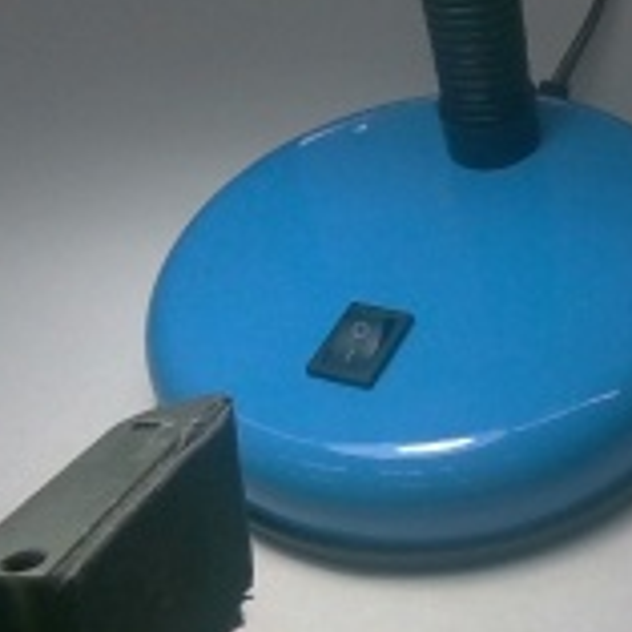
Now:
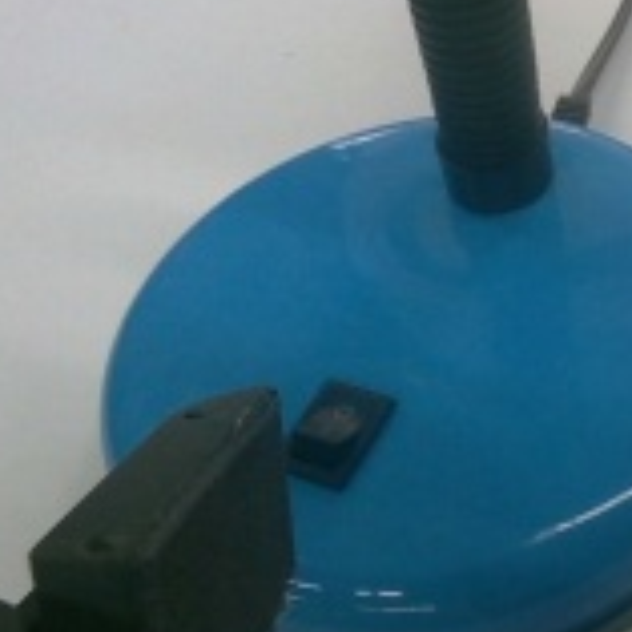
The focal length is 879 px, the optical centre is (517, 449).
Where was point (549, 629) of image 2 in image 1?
[543, 509]
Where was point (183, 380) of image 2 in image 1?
[220, 307]
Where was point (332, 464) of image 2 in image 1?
[357, 368]
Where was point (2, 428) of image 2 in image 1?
[47, 363]
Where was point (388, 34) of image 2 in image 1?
[389, 28]
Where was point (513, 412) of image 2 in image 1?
[510, 329]
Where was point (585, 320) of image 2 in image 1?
[572, 255]
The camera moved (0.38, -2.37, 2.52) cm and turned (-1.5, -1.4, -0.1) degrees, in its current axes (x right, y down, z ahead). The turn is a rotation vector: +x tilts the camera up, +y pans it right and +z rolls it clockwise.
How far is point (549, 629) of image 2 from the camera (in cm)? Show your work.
Match in image 1: (543, 509)
Lens distortion: small
With the camera's turn undone = (543, 509) rotated by (1.5, 1.4, 0.1) degrees = (564, 486)
Disparity in y = 486 - 629 = -143 px
Pixels from centre = 486 - 449 = 37 px
Depth = (focal length * move down - pixels from centre * move ahead) / disparity = (879 * (-2.37) - 37 * 2.52) / (-143) = (-2083.23 - 93.24) / (-143) = -2176.47 / (-143) = 15.2 cm
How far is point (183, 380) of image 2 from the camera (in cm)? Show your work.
Match in image 1: (220, 307)
Lens distortion: small
With the camera's turn undone = (220, 307) rotated by (1.5, 1.4, 0.1) degrees = (243, 284)
Disparity in y = 284 - 380 = -96 px
Pixels from centre = 284 - 449 = -165 px
Depth = (focal length * move down - pixels from centre * move ahead) / disparity = (879 * (-2.37) - (-165) * 2.52) / (-96) = (-2083.23 - (-415.8)) / (-96) = -1667.43 / (-96) = 17.4 cm
